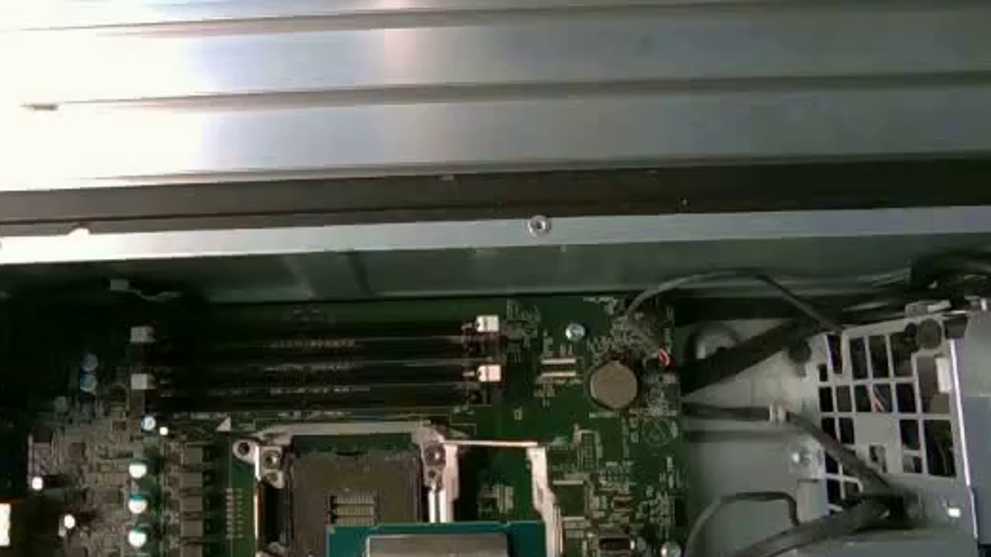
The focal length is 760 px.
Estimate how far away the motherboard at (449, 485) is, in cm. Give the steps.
True size ≈ 28.2 cm
Opposite edges: (33, 511), (682, 471)
Size in the image = √((682 - 33)² + (511 - 471)²) = 650 px
Distance from the camera = focal length · true size / size in the image = 760 · 28.2 / 650 = 33.0 cm
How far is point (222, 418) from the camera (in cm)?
33.2
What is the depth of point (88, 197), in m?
0.19
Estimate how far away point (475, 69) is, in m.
0.36
